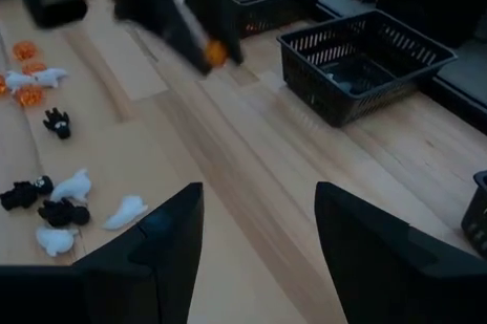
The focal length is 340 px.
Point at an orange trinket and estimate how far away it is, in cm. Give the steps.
Location: (215, 51)
Edges: (216, 40), (216, 66)
Apparent size = 66 - 40 = 26 px
True size ≈ 2.0 cm
Distance from the camera = focal length × true size / apparent size = 340 × 2.0 / 26 = 26.2 cm
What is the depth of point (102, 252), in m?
0.06
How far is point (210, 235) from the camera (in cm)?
24.7
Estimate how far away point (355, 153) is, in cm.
31.4
